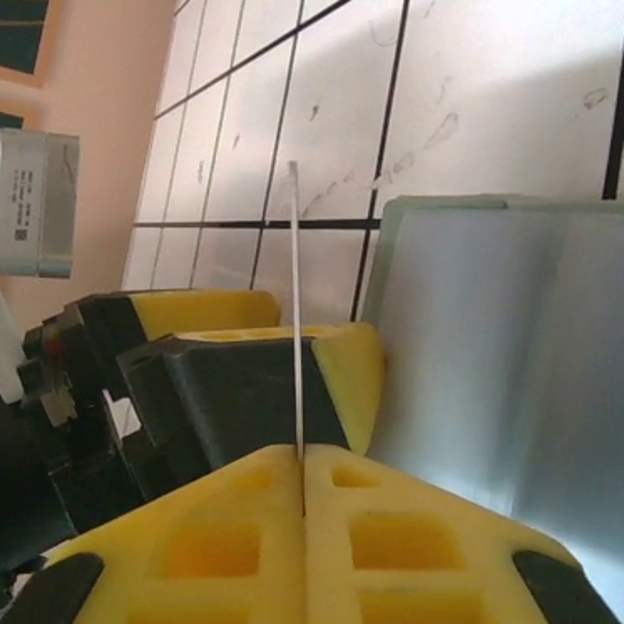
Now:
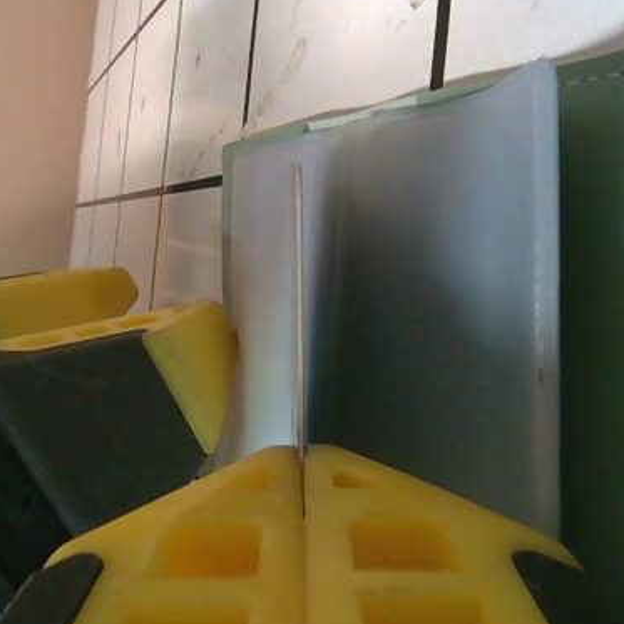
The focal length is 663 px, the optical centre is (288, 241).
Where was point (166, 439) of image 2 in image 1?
hidden
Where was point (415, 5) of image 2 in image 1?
[589, 106]
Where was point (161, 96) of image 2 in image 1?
[263, 136]
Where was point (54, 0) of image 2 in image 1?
[126, 28]
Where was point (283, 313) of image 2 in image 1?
[444, 354]
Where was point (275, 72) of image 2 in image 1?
[417, 137]
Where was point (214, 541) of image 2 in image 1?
on the gripper
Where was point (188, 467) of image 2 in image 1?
hidden
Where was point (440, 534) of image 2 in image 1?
on the gripper
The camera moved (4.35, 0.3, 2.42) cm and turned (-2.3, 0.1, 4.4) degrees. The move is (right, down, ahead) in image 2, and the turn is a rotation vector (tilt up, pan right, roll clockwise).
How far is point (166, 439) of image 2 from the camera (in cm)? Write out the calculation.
Same point in image 1: hidden, so can't triangulate
Depth by eye ≈ 15.5 cm
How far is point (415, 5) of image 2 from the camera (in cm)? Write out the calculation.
Same point in image 1: (589, 106)
Lens distortion: small
With the camera's turn undone = (589, 106) rotated by (2.3, -0.1, -4.4) degrees = (578, 55)
Disparity in x = 578 − 415 = 163 px
Pixels from centre = 578 − 288 = 290 px
Depth = (focal length × move right − pixels from centre × move ahead) ÷ disparity = (663 × 4.35 − 290 × 2.42) ÷ 163 = (2884.05 − 701.8) ÷ 163 = 2182.25 ÷ 163 = 13.4 cm
